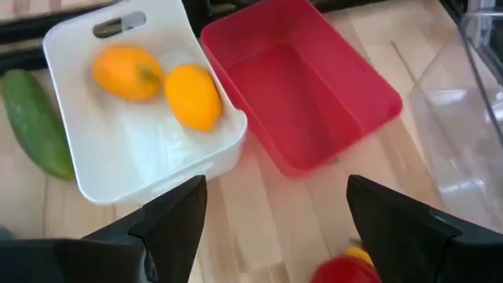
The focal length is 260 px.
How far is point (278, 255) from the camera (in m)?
0.245
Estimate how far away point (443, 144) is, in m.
0.287
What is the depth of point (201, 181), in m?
0.100
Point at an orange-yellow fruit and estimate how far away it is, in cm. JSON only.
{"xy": [126, 67], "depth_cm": 27.0}
